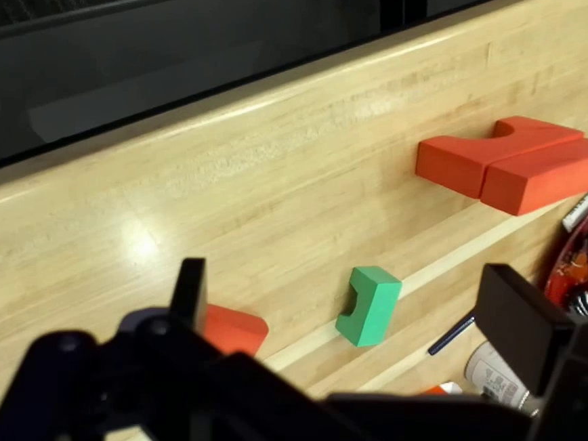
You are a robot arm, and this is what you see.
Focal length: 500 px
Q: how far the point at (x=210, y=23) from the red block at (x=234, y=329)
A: 111.6 cm.
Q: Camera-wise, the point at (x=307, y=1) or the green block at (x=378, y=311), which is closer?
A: The green block at (x=378, y=311).
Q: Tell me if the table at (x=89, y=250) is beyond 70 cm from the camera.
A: No.
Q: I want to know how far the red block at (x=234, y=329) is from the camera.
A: 40.9 cm.
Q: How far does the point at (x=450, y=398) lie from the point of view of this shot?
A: 9.9 cm.
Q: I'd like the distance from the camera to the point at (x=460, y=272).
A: 64.5 cm.
